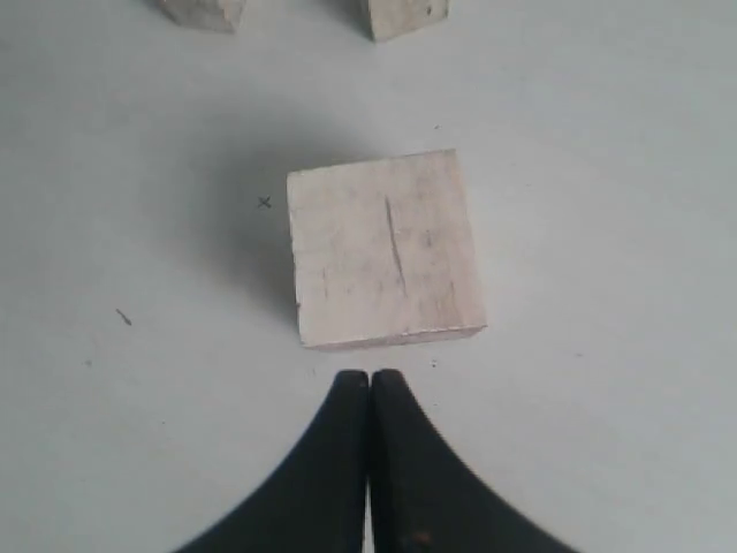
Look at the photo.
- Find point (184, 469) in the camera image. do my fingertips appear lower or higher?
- higher
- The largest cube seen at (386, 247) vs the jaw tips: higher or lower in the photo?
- higher
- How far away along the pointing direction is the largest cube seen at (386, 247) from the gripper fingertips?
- ~12.5 centimeters
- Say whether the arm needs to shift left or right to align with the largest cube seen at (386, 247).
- right
